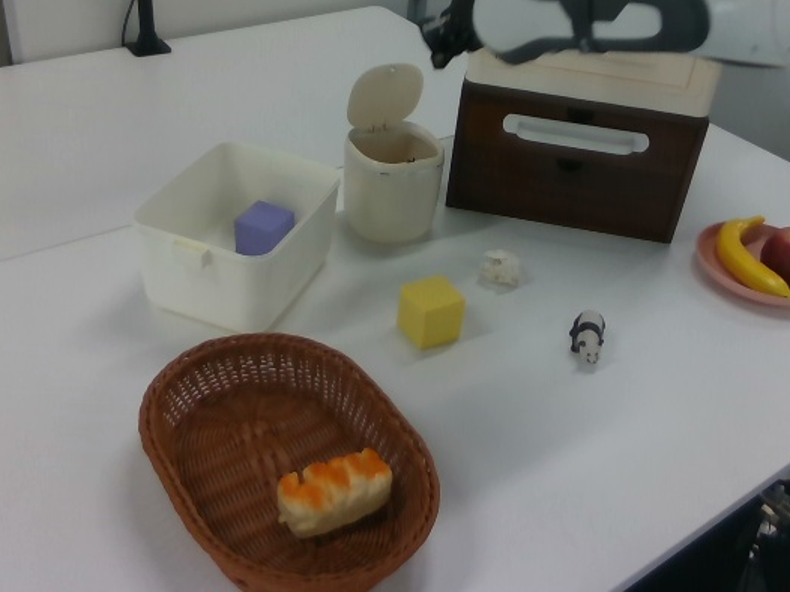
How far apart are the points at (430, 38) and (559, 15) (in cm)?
29.9
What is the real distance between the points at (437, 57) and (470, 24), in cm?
11.3
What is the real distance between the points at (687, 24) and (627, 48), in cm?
6.1
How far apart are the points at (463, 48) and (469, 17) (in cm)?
9.8
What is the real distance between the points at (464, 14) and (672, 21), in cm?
35.8
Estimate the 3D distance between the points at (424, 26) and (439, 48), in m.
0.047
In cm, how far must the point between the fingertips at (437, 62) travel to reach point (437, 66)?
1.4
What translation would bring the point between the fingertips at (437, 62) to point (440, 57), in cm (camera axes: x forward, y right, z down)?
-2.7, 0.3, -0.1
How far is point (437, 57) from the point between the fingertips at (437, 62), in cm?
2.9
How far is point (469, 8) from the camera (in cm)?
105.5
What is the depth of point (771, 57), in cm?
73.7
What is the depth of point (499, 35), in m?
0.880
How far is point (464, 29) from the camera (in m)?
1.105
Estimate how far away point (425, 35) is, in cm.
110.0
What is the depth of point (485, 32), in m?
0.892
